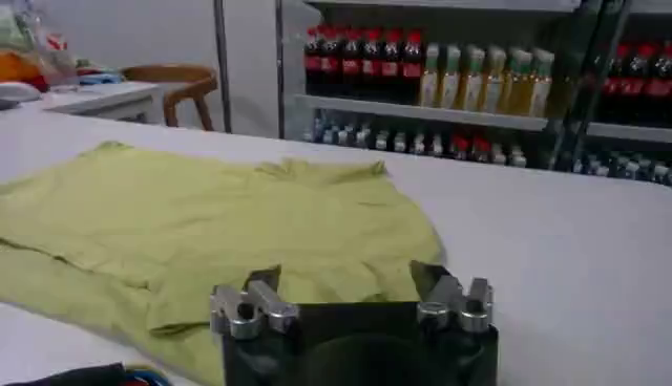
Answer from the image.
- Figure out whether point 165,234 or point 222,66 is nearer the camera.
- Point 165,234.
- Figure out whether point 36,137 or point 264,171 is nearer the camera.
- Point 264,171.
- Figure out whether point 82,47 or point 632,80 is nearer the camera.
- Point 632,80.
- From the camera, how far is point 364,131?
- 138.8 cm.
